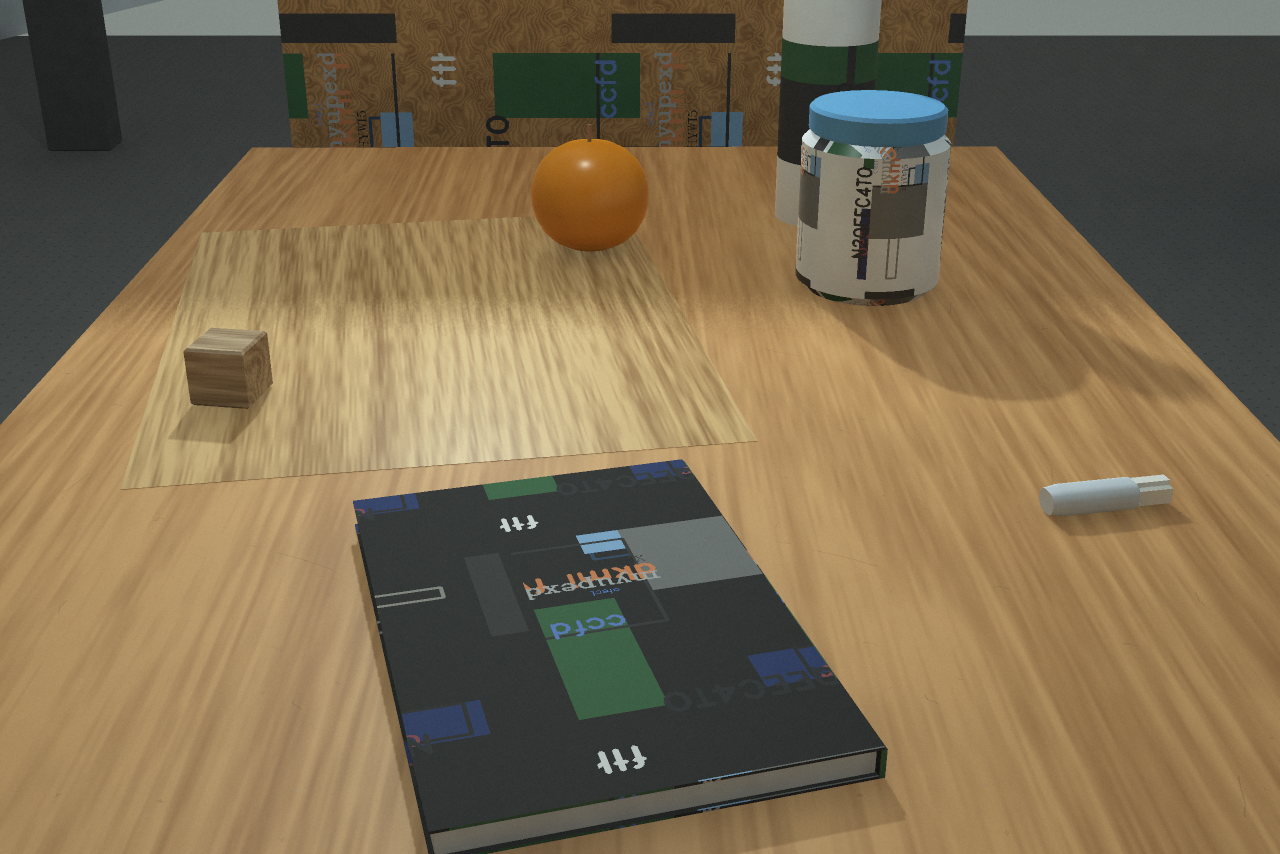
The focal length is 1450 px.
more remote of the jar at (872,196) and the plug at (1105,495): The jar
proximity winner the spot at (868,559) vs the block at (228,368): The spot at (868,559)
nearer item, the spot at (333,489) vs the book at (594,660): The book at (594,660)
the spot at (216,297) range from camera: 80.9 centimeters
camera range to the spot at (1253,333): 255.1 centimeters
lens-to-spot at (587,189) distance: 84.3 centimeters
